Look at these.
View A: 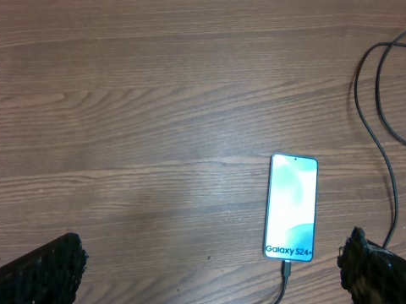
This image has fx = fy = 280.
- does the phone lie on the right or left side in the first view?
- Right
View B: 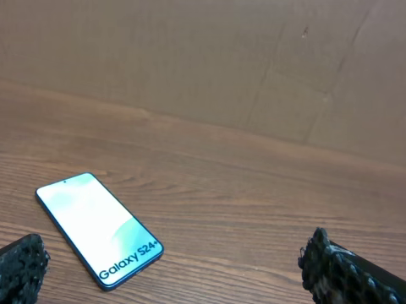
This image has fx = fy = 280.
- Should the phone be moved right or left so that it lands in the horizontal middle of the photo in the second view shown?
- Right
